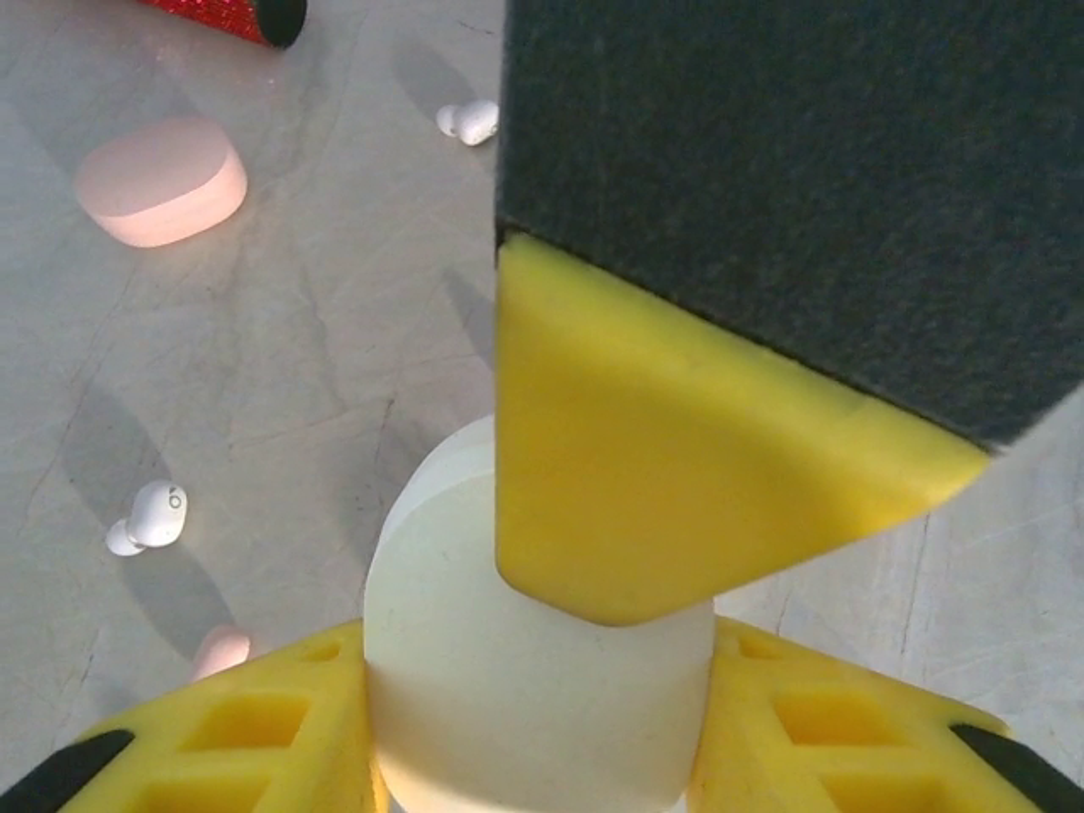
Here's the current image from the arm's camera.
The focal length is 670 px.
The span of the pink case at column 161, row 178 from edge to edge is 2.3 inches.
